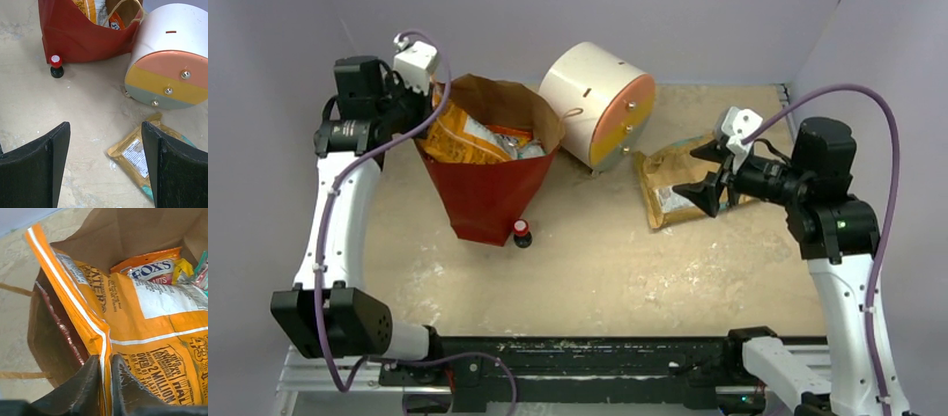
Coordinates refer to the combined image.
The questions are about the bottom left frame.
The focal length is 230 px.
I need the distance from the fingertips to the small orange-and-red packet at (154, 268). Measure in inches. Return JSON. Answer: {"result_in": 11.2}
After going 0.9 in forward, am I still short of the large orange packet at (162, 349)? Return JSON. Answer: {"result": true}
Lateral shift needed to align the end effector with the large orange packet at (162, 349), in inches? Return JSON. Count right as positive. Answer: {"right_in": 1.9}
